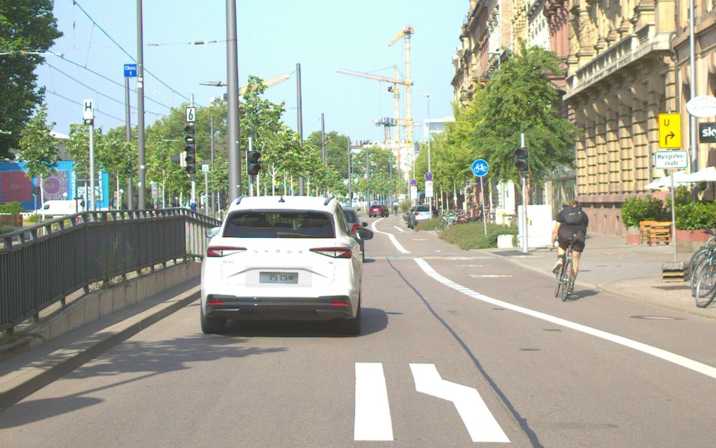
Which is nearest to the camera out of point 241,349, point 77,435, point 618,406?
point 77,435

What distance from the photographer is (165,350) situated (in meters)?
16.1

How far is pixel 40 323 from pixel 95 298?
2466mm

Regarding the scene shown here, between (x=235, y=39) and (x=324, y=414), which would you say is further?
(x=235, y=39)

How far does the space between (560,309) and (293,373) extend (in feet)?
30.8

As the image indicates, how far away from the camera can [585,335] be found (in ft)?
61.6

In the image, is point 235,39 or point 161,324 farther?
point 235,39

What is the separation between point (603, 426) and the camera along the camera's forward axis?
11062mm

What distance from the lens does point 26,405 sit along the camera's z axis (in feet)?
38.2

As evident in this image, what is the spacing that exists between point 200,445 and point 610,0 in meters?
61.4

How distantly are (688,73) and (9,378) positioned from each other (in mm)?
40679

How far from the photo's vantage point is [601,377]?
14.2 m

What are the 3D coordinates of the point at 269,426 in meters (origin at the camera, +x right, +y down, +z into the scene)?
(-0.61, 1.38, 10.84)

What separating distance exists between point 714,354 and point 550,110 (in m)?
41.0

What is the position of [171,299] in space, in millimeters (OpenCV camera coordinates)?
(-2646, 1072, 22396)

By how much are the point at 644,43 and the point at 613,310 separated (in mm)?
34220

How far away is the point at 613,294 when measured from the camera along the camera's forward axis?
2636cm

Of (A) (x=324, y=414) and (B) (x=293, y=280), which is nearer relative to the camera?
(A) (x=324, y=414)

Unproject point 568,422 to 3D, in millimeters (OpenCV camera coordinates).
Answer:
(1496, 1397, 11247)

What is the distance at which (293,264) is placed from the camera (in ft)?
54.9

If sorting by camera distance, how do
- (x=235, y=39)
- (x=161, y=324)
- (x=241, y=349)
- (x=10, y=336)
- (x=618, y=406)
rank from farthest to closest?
1. (x=235, y=39)
2. (x=161, y=324)
3. (x=241, y=349)
4. (x=10, y=336)
5. (x=618, y=406)

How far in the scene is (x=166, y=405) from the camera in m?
11.9

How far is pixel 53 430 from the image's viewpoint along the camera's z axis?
34.5ft
